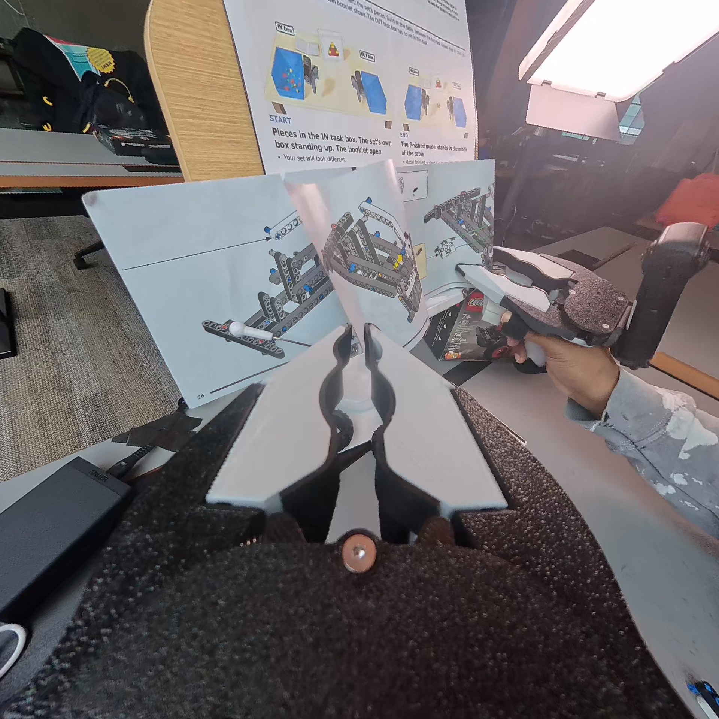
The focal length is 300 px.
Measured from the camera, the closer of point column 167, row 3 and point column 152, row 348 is point column 167, row 3.
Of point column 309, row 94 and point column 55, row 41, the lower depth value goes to point column 309, row 94.
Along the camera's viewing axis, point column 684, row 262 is 212 millimetres out.
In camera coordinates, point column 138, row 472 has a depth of 309 millimetres.
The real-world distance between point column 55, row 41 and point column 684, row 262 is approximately 2585 millimetres.
